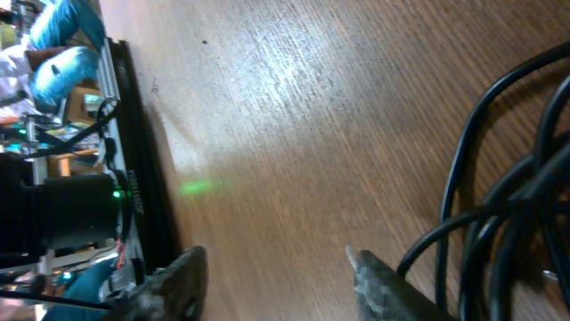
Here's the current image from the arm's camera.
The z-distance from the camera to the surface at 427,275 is 10 cm.
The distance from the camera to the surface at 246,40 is 18 cm.
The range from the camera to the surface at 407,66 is 11 cm.
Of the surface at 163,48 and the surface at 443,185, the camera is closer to the surface at 443,185.
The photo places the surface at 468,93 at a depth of 9 cm.
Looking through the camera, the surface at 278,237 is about 16 cm away.
